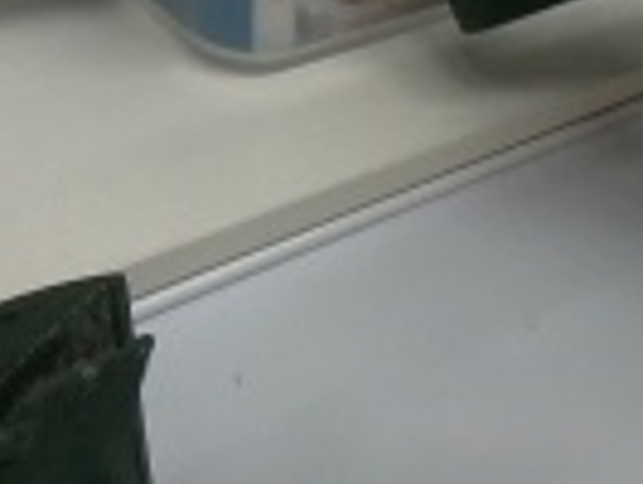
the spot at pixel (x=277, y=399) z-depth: 191 millimeters
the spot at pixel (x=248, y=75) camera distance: 235 millimeters
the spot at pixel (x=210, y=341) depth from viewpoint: 200 millimeters
